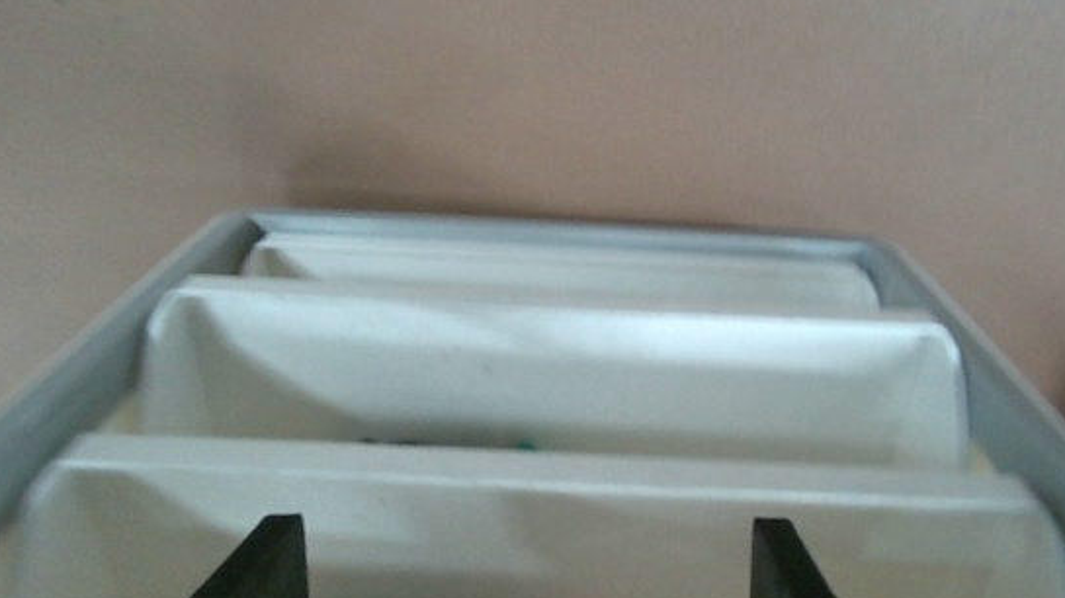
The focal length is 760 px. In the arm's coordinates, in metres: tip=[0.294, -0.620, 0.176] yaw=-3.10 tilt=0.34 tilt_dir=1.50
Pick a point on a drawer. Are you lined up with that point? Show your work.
Drawer: at (532, 530)
Where the gripper would land: (538, 483)
Error right in the picture ~ -0.003 m
Error up in the picture ~ -0.017 m
Picture right, in the arm's axes = (cos(yaw), sin(yaw)) = (cos(-3.10), sin(-3.10)) = (-0.999, -0.042)
Picture up, in the arm's axes = (-sin(yaw), cos(yaw)) = (0.042, -0.999)
Move = error right * picture right + error up * picture up = -0.003 * (-0.999, -0.042) + (-0.017) * (0.042, -0.999) = (0.002, 0.017) m
New position = tip + move = (0.294, -0.620) + (0.002, 0.017) = (0.296, -0.603) m
Length of the move = sqrt(0.002**2 + 0.017**2) = 0.017 m
Lined up (within 0.02 m)? 0.017 < 0.02, so yes
